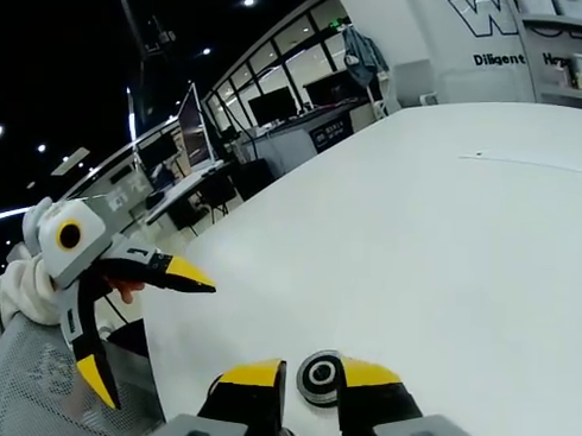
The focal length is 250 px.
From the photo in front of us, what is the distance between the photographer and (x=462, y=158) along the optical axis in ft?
1.204

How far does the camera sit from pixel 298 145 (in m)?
2.195

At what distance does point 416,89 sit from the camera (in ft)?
6.178

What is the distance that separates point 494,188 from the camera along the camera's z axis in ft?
0.850

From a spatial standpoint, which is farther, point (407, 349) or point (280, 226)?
point (280, 226)

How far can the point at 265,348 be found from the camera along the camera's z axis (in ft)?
0.694

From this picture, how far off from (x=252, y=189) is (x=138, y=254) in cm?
234.6

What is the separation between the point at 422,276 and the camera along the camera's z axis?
0.674 feet

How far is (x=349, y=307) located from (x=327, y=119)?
2.159 metres

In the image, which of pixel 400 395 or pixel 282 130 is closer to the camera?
pixel 400 395

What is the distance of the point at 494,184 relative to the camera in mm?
266

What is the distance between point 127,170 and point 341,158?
17.406 feet

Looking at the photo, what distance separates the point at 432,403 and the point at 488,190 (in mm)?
282

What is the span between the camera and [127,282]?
22.9 cm

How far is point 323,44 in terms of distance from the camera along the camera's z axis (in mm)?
3054

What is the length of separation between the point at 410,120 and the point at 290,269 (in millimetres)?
722

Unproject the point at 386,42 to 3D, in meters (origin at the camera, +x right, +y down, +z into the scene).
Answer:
(0.867, -1.703, 1.843)

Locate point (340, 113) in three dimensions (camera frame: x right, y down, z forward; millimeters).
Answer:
(442, -974, 2160)

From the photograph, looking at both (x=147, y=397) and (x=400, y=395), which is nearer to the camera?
(x=400, y=395)

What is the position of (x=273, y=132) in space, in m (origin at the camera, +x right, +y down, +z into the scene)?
(-0.171, -0.833, 2.348)

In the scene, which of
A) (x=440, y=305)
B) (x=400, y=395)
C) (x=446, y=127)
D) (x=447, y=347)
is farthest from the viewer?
(x=446, y=127)

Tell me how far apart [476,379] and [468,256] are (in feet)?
0.413

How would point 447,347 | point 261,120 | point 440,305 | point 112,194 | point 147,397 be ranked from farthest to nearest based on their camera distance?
point 112,194, point 261,120, point 147,397, point 440,305, point 447,347
